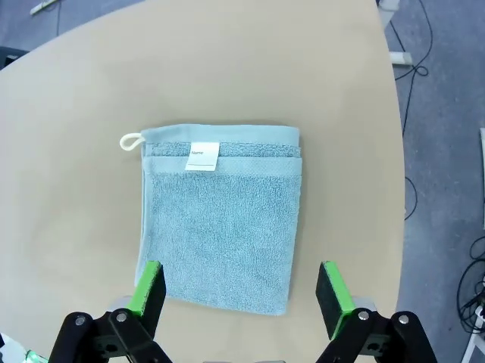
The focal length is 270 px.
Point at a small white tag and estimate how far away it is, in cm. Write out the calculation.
Location: (204, 153)
Edge pixels: (202, 142), (202, 170)
Size in the image = 170 - 142 = 28 px
Real size ~ 2.9 cm
Depth = focal length * real size / size in the image = 270 * 2.9 / 28 = 28.0 cm
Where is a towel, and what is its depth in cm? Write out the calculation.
Location: (220, 227)
Edge pixels: (214, 306), (222, 126)
Size in the image = sqrt((222 - 214)**2 + (306 - 126)**2) = 180 px
Real size ~ 18.7 cm
Depth = focal length * real size / size in the image = 270 * 18.7 / 180 = 28.1 cm
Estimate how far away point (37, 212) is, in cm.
34.4
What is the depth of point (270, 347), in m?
0.292
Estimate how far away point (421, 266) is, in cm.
107.1
